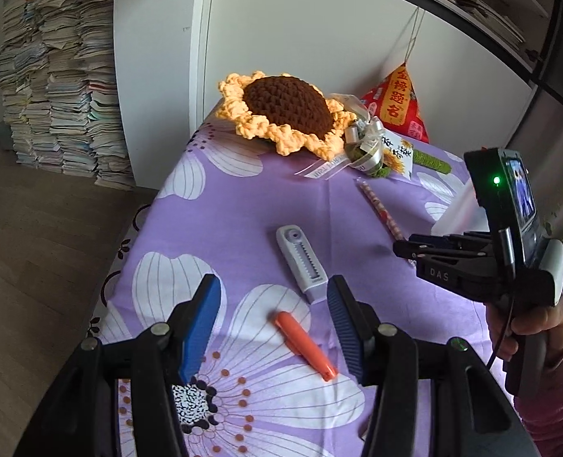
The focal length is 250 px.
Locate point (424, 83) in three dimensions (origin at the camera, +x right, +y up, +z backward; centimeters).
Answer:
(39.9, 39.7, -53.6)

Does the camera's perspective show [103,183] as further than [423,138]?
Yes

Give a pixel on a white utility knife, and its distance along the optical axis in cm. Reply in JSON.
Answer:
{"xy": [302, 263], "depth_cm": 21.7}

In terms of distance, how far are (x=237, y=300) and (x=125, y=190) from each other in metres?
0.955

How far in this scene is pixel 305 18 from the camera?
445 mm

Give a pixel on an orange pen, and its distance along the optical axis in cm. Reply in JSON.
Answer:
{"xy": [306, 344], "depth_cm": 17.7}

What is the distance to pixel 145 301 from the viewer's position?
0.176 metres

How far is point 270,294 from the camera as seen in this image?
20.5 cm

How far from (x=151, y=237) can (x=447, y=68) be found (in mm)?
784

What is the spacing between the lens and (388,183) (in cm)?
34.1

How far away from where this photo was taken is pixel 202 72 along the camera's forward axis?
55.8 centimetres

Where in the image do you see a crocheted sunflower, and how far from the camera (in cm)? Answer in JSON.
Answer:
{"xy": [284, 110], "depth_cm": 28.8}

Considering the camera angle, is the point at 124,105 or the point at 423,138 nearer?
the point at 423,138

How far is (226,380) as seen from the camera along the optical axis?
0.509 feet

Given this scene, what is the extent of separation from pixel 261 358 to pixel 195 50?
0.643 m

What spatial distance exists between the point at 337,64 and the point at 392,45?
162 millimetres

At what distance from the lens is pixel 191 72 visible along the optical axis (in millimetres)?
515

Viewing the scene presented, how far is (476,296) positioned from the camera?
0.128m

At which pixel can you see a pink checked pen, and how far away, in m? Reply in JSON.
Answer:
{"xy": [379, 205], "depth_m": 0.296}

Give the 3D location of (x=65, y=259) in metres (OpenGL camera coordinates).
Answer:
(-0.767, -0.122, -0.657)

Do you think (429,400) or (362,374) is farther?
(429,400)
